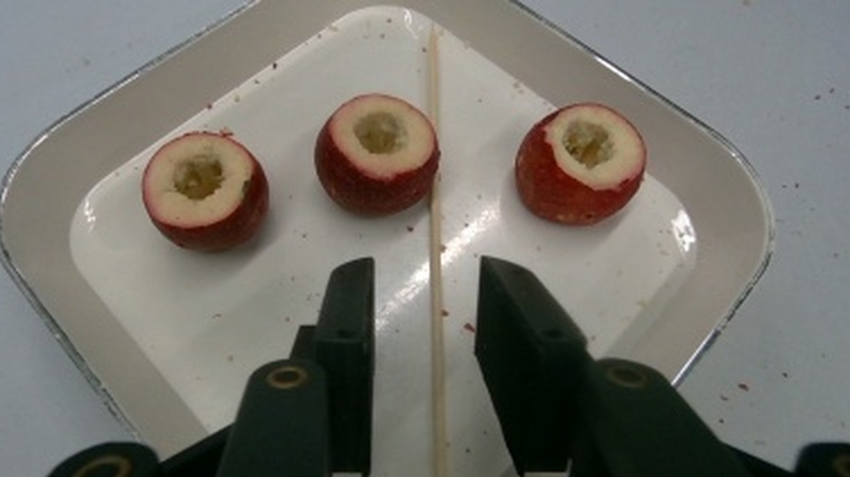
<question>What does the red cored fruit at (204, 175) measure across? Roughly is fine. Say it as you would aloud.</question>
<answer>three centimetres</answer>
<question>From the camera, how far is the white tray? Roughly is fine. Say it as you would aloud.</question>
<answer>twelve centimetres</answer>
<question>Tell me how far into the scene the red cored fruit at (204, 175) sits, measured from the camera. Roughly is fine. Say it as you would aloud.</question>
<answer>twelve centimetres</answer>
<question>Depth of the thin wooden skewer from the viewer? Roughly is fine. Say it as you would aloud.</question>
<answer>eleven centimetres</answer>
